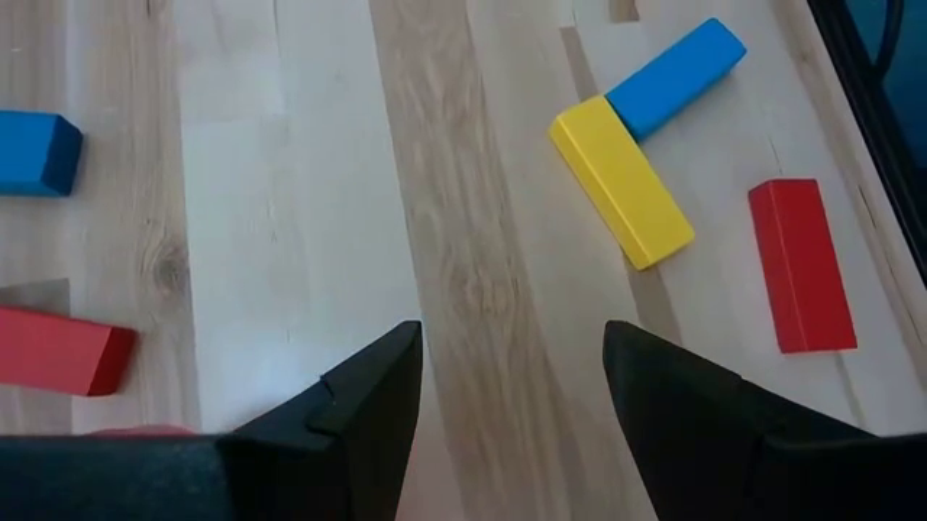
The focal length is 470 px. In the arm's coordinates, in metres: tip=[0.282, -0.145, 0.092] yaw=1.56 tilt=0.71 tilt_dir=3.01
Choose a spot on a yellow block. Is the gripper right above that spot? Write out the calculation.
Yellow block: pixel (645, 219)
Going straight down, the gripper lands at: (473, 384)
Error right in the picture ≈ 0.069 m
Error up in the picture ≈ 0.065 m
Picture right, in the arm's axes = (cos(yaw), sin(yaw)) = (cos(1.56), sin(1.56)) = (0.011, 1.000)
Picture up, in the arm's axes = (-sin(yaw), cos(yaw)) = (-1.000, 0.011)
Move = error right * picture right + error up * picture up = 0.069 * (0.011, 1.000) + 0.065 * (-1.000, 0.011) = (-0.064, 0.070) m
Goal = tip + move = (0.282, -0.145) + (-0.064, 0.070) = (0.218, -0.075) m
Distance to move = sqrt((-0.064)^2 + 0.070^2) = 0.095 m
Lined up (within 0.02 m)? 0.095 >= 0.02, so no
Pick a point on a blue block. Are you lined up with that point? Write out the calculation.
Blue block: pixel (693, 64)
Going straight down, the gripper lands at: (473, 384)
Error right in the picture ≈ 0.099 m
Error up in the picture ≈ 0.140 m
Picture right, in the arm's axes = (cos(yaw), sin(yaw)) = (cos(1.56), sin(1.56)) = (0.011, 1.000)
Picture up, in the arm's axes = (-sin(yaw), cos(yaw)) = (-1.000, 0.011)
Move = error right * picture right + error up * picture up = 0.099 * (0.011, 1.000) + 0.140 * (-1.000, 0.011) = (-0.139, 0.101) m
Goal = tip + move = (0.282, -0.145) + (-0.139, 0.101) = (0.143, -0.044) m
Distance to move = sqrt((-0.139)^2 + 0.101^2) = 0.172 m
Lined up (within 0.02 m)? 0.172 >= 0.02, so no
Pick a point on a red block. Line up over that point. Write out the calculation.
Red block: pixel (813, 319)
Going straight down, the gripper lands at: (473, 384)
Error right in the picture ≈ 0.138 m
Error up in the picture ≈ 0.024 m
Picture right, in the arm's axes = (cos(yaw), sin(yaw)) = (cos(1.56), sin(1.56)) = (0.011, 1.000)
Picture up, in the arm's axes = (-sin(yaw), cos(yaw)) = (-1.000, 0.011)
Move = error right * picture right + error up * picture up = 0.138 * (0.011, 1.000) + 0.024 * (-1.000, 0.011) = (-0.022, 0.138) m
Goal = tip + move = (0.282, -0.145) + (-0.022, 0.138) = (0.260, -0.007) m
Distance to move = sqrt((-0.022)^2 + 0.138^2) = 0.140 m
Lined up to begin with (within 0.02 m)? 0.140 >= 0.02, so no
